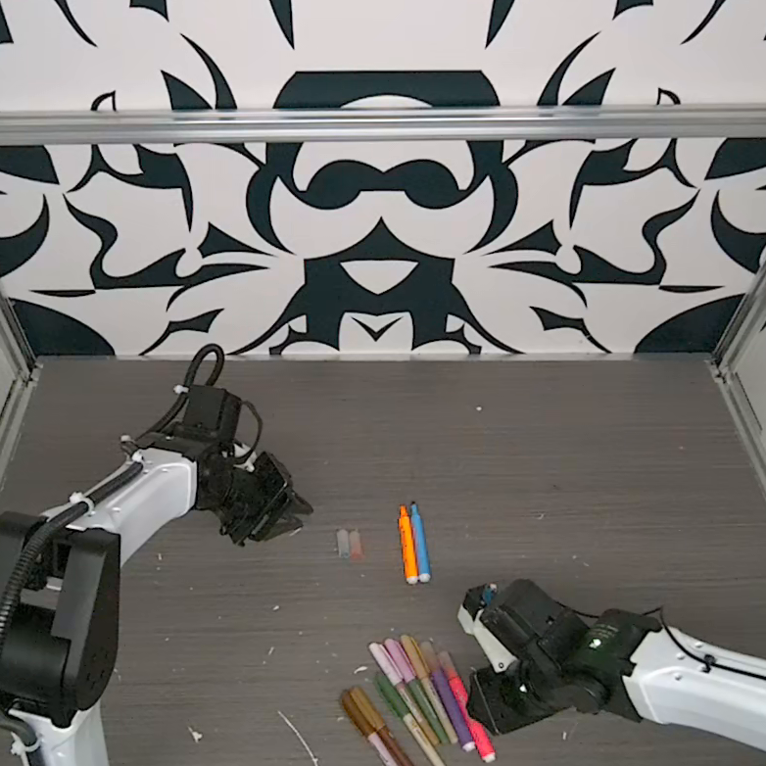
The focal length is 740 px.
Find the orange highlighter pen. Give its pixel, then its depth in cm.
(409, 547), 99.2 cm
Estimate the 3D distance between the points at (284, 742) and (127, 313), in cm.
71.0
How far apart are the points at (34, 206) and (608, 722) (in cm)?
100.9
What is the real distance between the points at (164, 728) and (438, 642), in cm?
34.3
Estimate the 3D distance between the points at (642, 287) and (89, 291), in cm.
87.4
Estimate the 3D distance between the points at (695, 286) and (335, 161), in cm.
60.8
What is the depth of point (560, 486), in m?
1.07
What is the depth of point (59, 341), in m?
1.25
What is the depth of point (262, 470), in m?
0.88
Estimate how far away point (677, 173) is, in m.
1.03
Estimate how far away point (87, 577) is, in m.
0.51
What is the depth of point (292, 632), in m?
0.93
